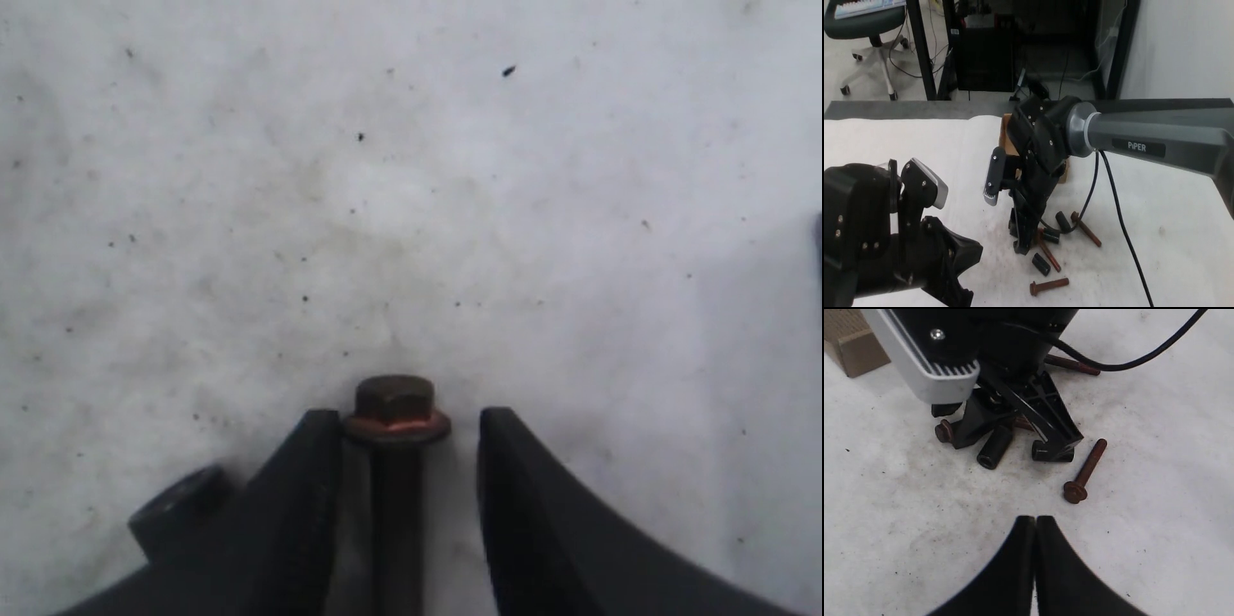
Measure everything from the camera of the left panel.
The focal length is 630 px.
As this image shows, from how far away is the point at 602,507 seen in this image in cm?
8.3

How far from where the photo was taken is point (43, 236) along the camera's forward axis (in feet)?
0.396

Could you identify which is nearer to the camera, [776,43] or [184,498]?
[184,498]

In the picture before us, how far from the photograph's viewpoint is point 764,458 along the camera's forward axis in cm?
13.6

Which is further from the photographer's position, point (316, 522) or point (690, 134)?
point (690, 134)

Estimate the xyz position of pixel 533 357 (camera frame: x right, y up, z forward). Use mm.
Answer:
(25, -16, 131)

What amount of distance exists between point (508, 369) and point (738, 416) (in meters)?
0.051

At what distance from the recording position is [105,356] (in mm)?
122

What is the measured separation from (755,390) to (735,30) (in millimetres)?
77

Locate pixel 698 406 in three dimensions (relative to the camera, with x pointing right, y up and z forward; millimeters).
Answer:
(61, -27, 135)

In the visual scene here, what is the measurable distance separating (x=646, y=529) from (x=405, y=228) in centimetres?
8.2

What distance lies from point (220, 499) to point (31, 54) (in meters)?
0.091

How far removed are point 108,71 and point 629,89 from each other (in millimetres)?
104

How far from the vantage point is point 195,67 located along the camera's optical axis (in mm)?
123

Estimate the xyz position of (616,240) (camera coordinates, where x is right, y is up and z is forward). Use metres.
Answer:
(0.043, 0.008, 0.132)

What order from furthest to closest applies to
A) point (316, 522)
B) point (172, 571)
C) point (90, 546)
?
point (90, 546) > point (316, 522) > point (172, 571)

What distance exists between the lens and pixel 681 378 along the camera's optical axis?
0.440 ft

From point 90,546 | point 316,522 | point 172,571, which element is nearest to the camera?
point 172,571

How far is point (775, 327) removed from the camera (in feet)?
0.446

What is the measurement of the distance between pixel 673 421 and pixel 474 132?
0.074 m

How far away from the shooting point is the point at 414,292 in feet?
0.420

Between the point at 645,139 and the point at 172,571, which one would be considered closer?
the point at 172,571

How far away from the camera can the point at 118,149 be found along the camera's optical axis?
0.122 m
